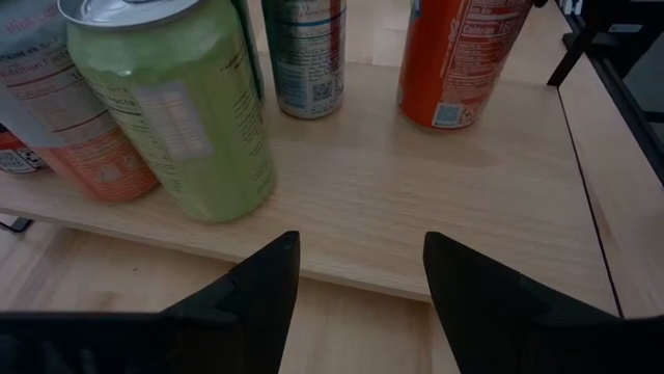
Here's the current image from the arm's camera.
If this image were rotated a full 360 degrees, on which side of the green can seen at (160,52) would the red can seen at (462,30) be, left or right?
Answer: right
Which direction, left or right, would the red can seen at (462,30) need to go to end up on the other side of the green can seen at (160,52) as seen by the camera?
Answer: left
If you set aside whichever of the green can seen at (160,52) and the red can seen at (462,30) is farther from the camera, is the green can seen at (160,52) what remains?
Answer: yes
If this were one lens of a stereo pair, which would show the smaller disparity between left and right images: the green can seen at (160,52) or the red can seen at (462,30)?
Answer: the red can
